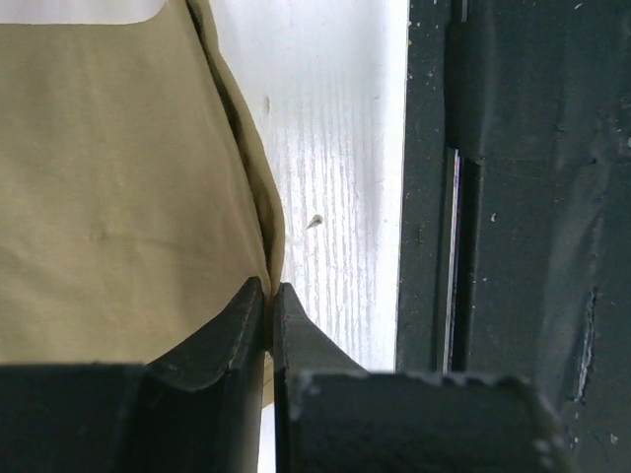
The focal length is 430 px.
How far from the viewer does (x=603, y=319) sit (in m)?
0.217

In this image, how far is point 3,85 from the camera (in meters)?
0.132

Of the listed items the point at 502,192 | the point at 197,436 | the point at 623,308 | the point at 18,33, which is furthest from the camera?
the point at 623,308

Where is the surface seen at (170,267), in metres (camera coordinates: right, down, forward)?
(-0.052, 0.011, 0.148)

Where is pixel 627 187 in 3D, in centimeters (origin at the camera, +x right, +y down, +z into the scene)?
(14.2, -2.2, 20.4)

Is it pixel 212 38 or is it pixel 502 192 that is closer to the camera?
pixel 212 38

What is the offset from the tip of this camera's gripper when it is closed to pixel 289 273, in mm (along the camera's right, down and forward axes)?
(4, -3, 32)

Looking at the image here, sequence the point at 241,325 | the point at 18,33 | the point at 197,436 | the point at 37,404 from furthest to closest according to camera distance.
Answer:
the point at 18,33 > the point at 241,325 > the point at 197,436 > the point at 37,404

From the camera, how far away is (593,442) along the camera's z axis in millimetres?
232

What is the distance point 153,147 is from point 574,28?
0.584 feet

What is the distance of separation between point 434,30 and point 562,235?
0.109 metres

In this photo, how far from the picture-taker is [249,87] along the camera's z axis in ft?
0.531

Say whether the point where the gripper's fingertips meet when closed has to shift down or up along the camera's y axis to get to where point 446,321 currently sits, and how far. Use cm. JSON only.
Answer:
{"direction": "down", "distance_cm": 2.1}

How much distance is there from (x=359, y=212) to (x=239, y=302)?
0.081 metres

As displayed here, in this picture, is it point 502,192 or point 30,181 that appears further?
point 502,192

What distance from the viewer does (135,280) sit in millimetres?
148

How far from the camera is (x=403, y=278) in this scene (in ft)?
0.632

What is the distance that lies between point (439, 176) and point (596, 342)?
12.0cm

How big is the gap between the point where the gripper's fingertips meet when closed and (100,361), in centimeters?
7.1

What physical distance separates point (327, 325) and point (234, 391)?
4.89 inches

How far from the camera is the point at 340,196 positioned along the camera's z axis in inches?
7.02

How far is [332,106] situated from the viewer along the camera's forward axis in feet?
0.558

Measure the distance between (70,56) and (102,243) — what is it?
62 mm

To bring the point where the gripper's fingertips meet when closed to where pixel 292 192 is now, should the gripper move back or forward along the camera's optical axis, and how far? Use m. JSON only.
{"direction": "forward", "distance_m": 0.025}

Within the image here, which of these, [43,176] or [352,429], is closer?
[352,429]

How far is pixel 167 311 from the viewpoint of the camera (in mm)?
150

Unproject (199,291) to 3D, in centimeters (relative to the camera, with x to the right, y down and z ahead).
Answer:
(-4.2, 2.0, 15.0)
